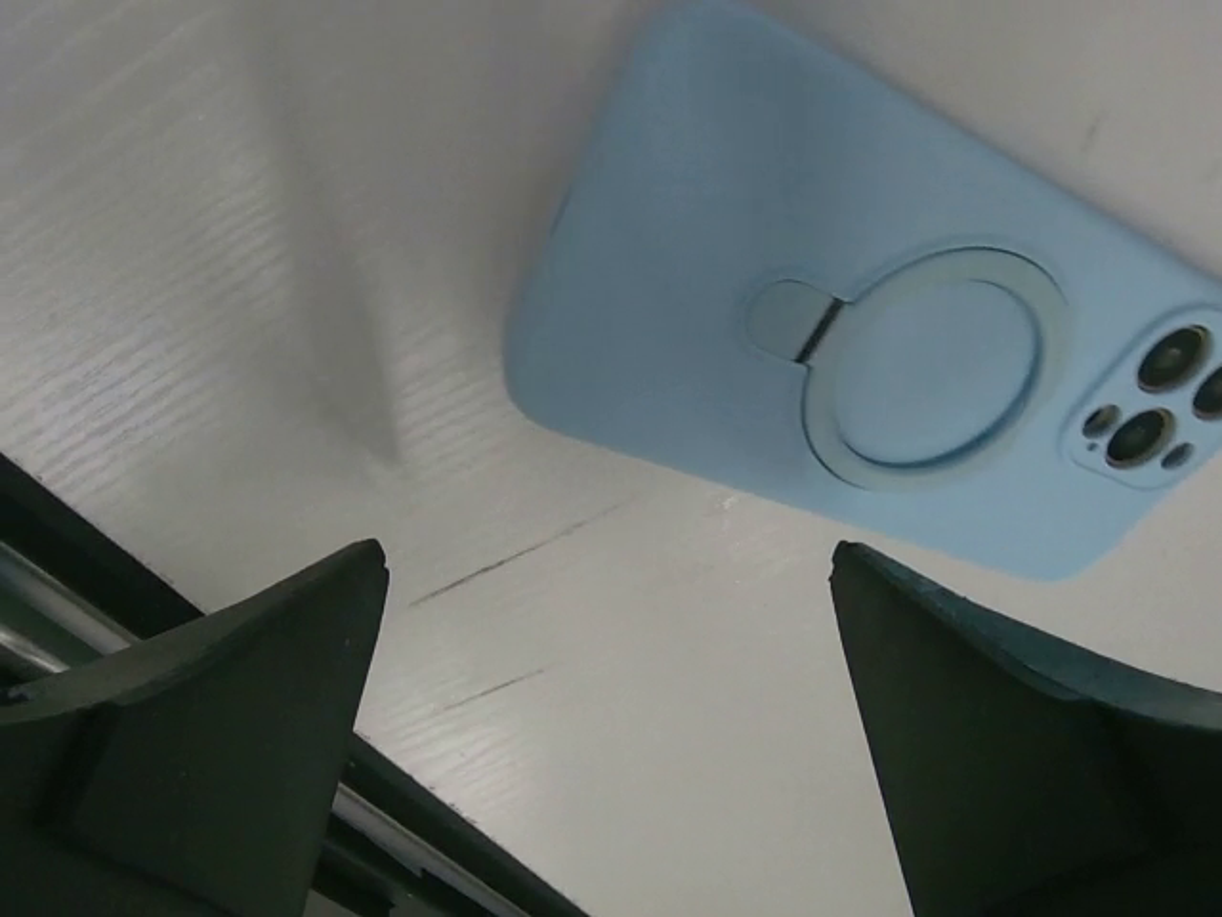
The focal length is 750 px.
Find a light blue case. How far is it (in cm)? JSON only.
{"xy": [804, 297], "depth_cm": 13.9}
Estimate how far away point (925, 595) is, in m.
0.111
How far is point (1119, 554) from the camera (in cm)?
21.0
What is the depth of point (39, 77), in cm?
11.4
